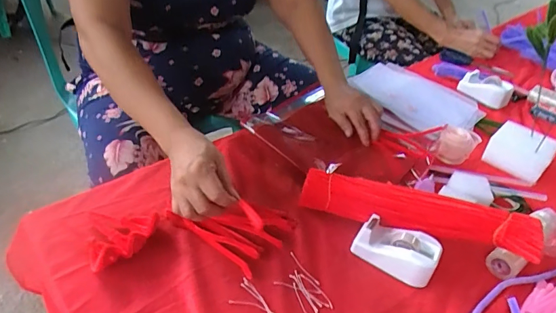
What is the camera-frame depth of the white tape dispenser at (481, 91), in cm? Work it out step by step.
Edge pixels: (463, 76), (509, 101)
Real size across the view ≈ 11.0 cm
Apparent size = sqrt((509 - 463)^2 + (101 - 76)^2) = 52 px
Focal length ≈ 410 px
Distance = focal length * real size / apparent size = 410 * 11.0 / 52 = 86.7 cm
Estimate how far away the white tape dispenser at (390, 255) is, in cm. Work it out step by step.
Edge pixels: (360, 229), (436, 269)
Real size across the view ≈ 10.7 cm
Apparent size = sqrt((436 - 360)^2 + (269 - 229)^2) = 86 px
Distance = focal length * real size / apparent size = 410 * 10.7 / 86 = 51.0 cm
